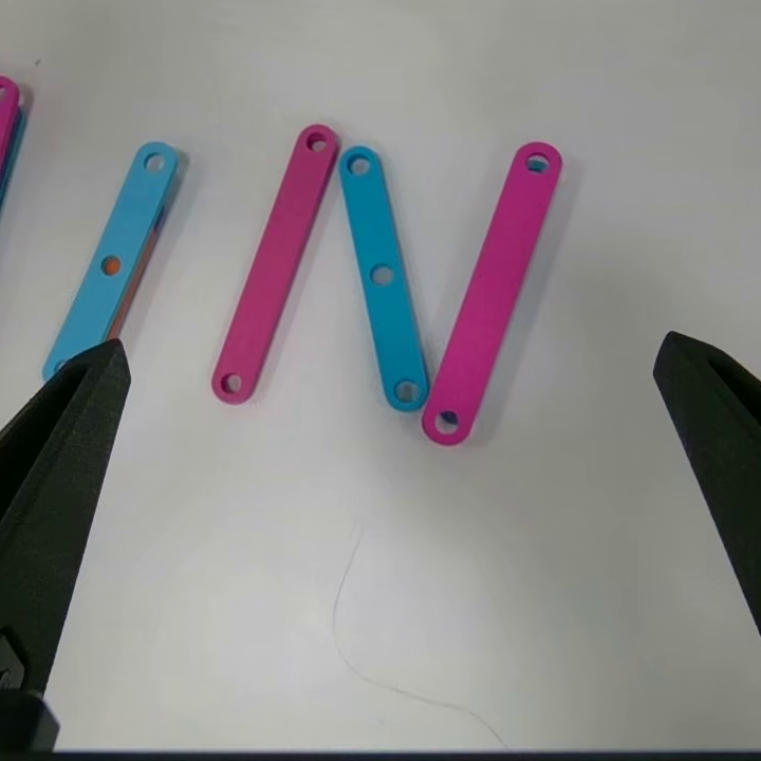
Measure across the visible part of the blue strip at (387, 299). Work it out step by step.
Real size: about 11.7 cm
Edge pixels: (355, 148), (411, 410)
Size in the image = sqrt((411 - 355)^2 + (410 - 148)^2) = 268 px
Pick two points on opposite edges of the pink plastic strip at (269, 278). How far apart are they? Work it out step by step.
Real size: about 12.7 cm
Edge pixels: (227, 401), (323, 126)
Size in the image = sqrt((323 - 227)^2 + (401 - 126)^2) = 291 px
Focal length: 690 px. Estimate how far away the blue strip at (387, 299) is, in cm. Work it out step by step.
Distance from the camera = focal length * real size / size in the image = 690 * 11.7 / 268 = 30.1 cm
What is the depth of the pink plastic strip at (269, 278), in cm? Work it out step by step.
Distance from the camera = focal length * real size / size in the image = 690 * 12.7 / 291 = 30.1 cm
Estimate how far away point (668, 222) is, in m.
0.28
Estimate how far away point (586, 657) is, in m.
0.26
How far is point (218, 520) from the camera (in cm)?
28.7
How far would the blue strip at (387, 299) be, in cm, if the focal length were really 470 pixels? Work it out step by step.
Distance from the camera = focal length * real size / size in the image = 470 * 11.7 / 268 = 20.5 cm
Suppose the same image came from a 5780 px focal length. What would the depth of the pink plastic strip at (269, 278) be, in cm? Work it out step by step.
Distance from the camera = focal length * real size / size in the image = 5780 * 12.7 / 291 = 252.3 cm
